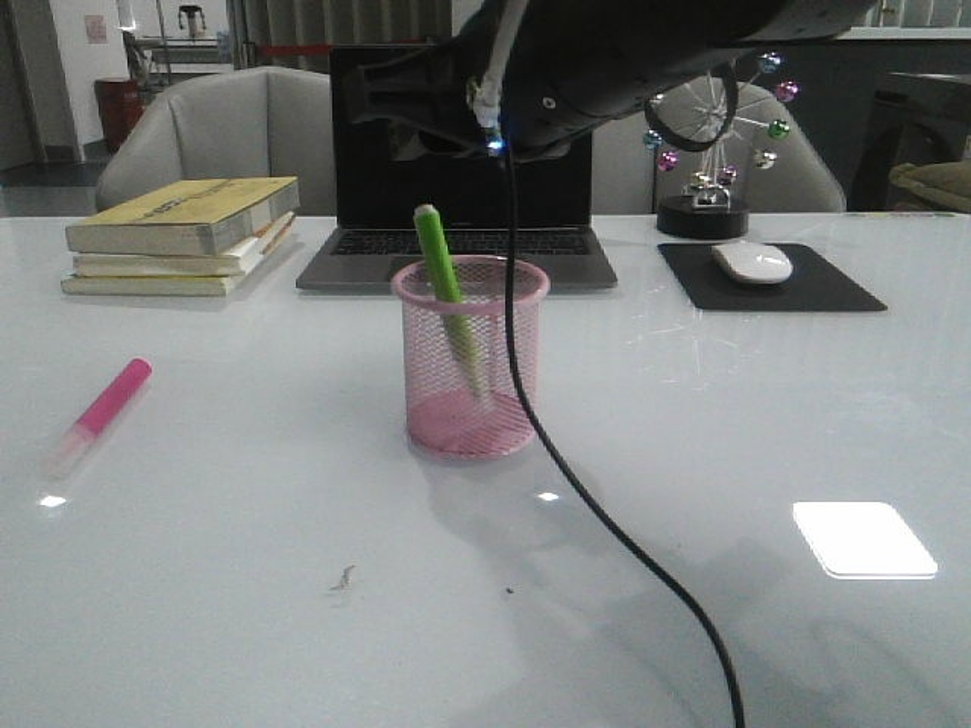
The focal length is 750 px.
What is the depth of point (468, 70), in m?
0.849
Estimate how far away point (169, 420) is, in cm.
48.7
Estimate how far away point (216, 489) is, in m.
0.415
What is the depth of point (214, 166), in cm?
120.7
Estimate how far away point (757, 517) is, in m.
0.388
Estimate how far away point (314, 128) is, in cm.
122.8
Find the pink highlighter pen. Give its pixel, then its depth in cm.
(103, 413), 46.3 cm
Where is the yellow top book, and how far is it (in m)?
(135, 219), 0.726 m
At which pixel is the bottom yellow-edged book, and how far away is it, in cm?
(75, 284), 69.7 cm
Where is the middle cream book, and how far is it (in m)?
(235, 258), 0.698 m
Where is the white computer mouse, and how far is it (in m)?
(744, 261), 0.703 m
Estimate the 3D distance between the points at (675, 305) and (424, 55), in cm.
42.2
